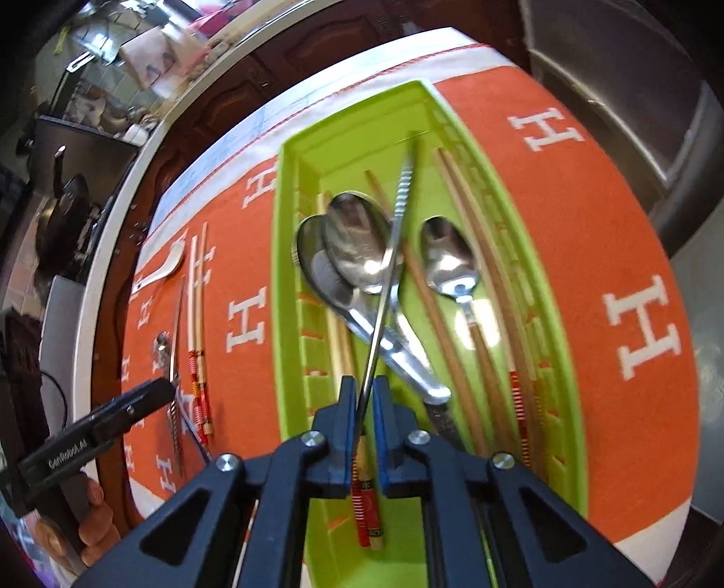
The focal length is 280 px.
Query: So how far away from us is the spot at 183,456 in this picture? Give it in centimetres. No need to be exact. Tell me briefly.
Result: Somewhere near 21 cm.
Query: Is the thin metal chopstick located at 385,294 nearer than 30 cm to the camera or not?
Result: Yes.
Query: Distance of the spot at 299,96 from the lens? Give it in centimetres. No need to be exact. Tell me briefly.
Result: Maybe 30 cm.
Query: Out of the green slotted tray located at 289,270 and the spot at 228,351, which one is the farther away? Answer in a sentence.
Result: I think the spot at 228,351.
